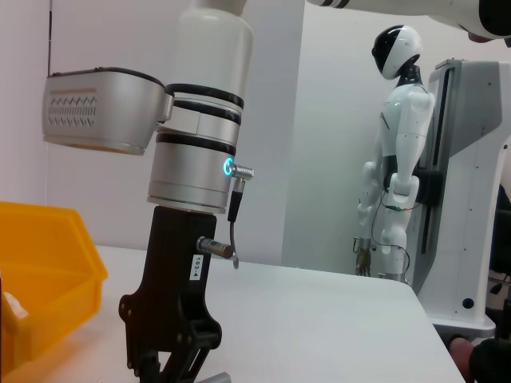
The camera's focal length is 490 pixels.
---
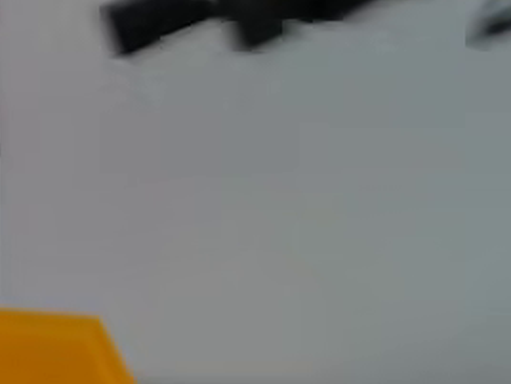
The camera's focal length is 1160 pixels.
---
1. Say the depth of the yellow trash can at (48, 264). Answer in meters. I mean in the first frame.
The yellow trash can at (48, 264) sits about 0.473 m away.
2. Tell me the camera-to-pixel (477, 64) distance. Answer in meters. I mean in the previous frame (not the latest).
I'd estimate 1.826 m.
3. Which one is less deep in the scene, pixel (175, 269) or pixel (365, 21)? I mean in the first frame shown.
It's pixel (175, 269).
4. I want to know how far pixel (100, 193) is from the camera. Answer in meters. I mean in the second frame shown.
About 0.868 m from the camera.
